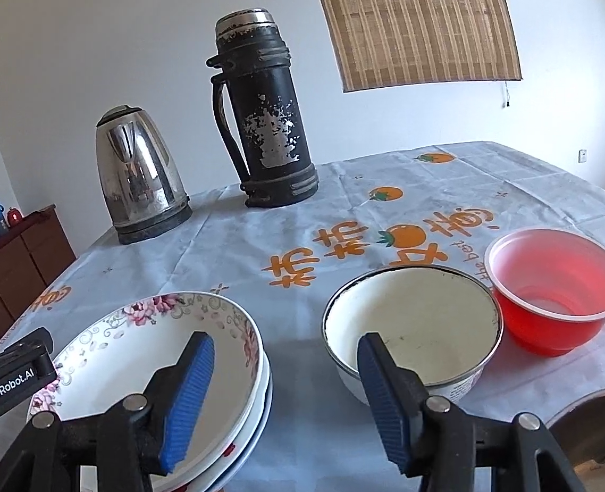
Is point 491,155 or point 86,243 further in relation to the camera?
point 86,243

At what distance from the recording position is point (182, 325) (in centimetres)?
23.7

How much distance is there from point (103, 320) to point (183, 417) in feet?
0.650

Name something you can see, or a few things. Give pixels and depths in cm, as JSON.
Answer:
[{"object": "white enamel bowl", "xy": [413, 325], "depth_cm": 22.3}, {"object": "red plastic bowl", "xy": [557, 288], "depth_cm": 20.7}]

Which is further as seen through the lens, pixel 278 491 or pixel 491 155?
pixel 491 155

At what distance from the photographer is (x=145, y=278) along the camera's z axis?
397mm

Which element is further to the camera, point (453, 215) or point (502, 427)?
point (453, 215)

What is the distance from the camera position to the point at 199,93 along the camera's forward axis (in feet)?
5.323

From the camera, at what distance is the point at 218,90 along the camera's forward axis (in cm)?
49.4

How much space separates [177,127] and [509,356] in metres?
1.913

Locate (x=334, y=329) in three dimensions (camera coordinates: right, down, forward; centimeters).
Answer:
(2.0, 5.1, 19.5)

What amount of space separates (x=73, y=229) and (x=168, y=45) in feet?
4.917

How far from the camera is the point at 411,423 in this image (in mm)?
70

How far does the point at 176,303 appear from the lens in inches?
9.45

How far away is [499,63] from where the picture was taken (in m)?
1.510

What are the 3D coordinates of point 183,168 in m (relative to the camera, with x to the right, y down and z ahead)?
(-0.702, -0.465, 1.811)

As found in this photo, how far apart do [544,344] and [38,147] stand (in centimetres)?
270.0

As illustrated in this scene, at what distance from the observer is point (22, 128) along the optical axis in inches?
64.57
